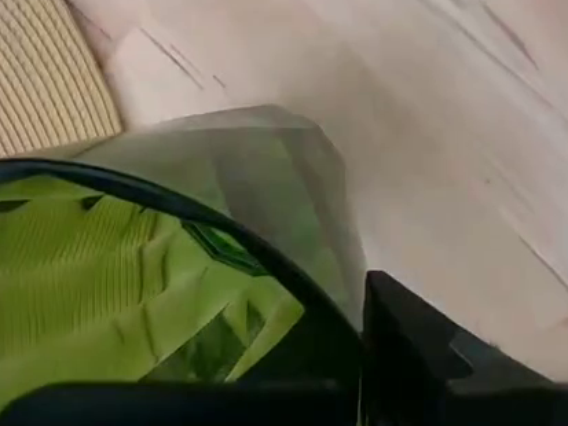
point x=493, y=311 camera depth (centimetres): 17.8
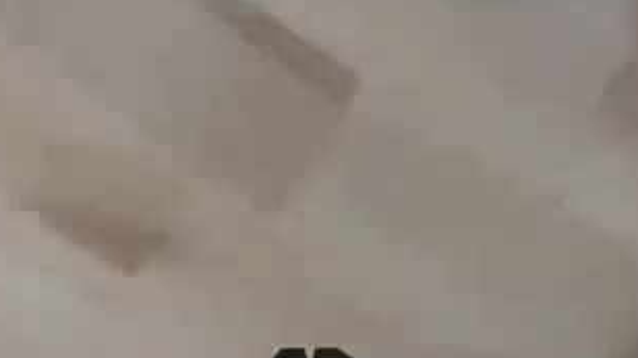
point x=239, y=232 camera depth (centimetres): 17.8
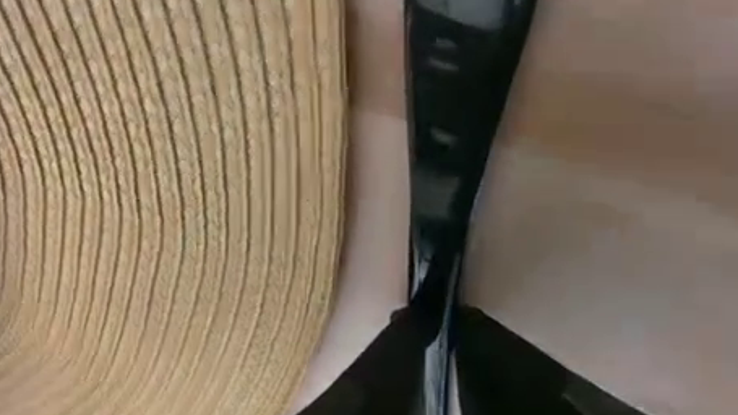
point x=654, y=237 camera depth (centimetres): 8.0
